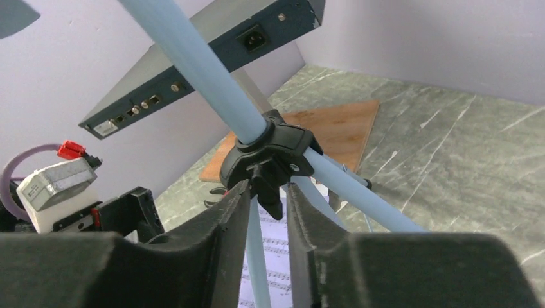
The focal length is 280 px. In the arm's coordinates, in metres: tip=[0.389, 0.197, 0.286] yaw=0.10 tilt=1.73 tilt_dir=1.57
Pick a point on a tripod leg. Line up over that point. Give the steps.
Tripod leg: at (351, 190)
Spot straight below the gripper: (266, 187)
Error right in the picture ≈ 0.036 m
Error up in the picture ≈ 0.008 m
Picture right, in the arm's axes = (cos(yaw), sin(yaw)) = (cos(0.10), sin(0.10)) = (0.995, 0.100)
Picture up, in the arm's axes = (-sin(yaw), cos(yaw)) = (-0.100, 0.995)
Move = error right · picture right + error up · picture up = 0.036 · (0.995, 0.100) + 0.008 · (-0.100, 0.995) = (0.035, 0.012) m
New position = tip + move = (0.389, 0.197) + (0.035, 0.012) = (0.424, 0.209) m
Length of the move = √(0.035² + 0.012²) = 0.037 m
Lined up before moving (within 0.02 m)? 0.037 ≥ 0.02, so no
